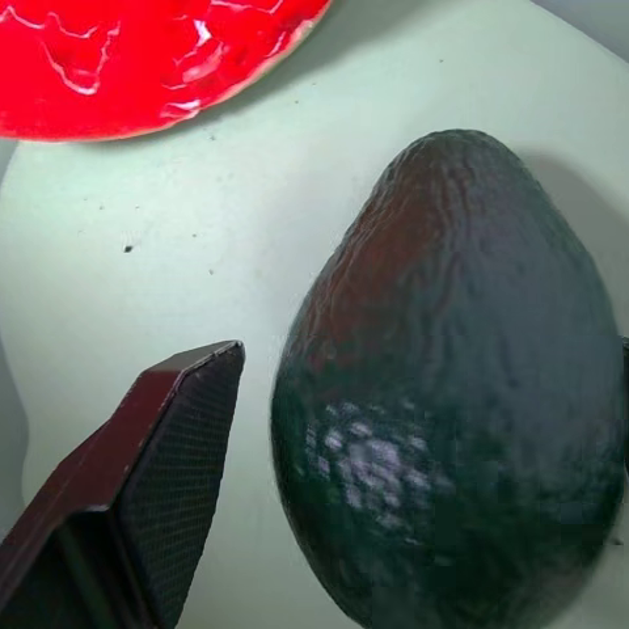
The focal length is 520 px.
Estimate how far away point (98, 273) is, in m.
0.142
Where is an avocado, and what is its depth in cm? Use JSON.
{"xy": [450, 379], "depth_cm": 6.5}
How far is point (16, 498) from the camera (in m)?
0.133
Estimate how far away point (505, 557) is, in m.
0.062
